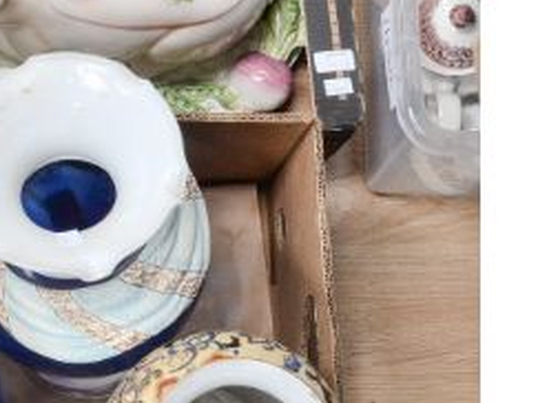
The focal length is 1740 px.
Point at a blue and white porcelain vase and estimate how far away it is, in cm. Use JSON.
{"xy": [71, 218], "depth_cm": 132.3}
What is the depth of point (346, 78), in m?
1.407
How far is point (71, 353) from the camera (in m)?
1.316
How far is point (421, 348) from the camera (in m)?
1.500
